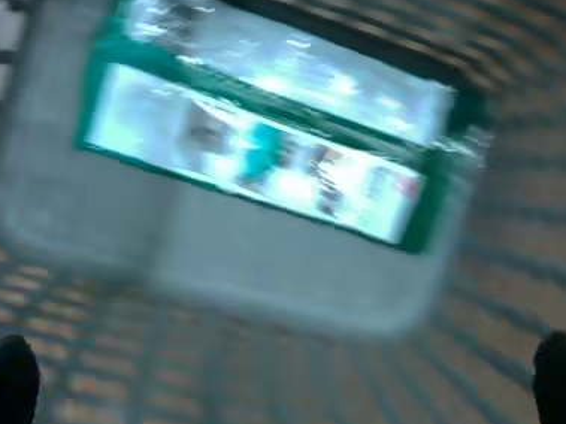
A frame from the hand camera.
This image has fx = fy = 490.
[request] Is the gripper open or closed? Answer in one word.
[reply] Open
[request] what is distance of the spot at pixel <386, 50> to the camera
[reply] around 37.4 cm
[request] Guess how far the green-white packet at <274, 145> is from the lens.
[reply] around 37.0 cm
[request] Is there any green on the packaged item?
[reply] Yes, the packaged item has green on it.
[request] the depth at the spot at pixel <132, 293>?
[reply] around 35.7 cm
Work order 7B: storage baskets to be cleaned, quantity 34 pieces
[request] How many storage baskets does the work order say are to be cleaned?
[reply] 34 pieces
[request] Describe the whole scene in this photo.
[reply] A blurry view looks down into a grey basket or bin with slatted or mesh-like sides. A shiny green and white package lies inside near the top of the view. Two dark gripper tips show at the lower left and right edges.
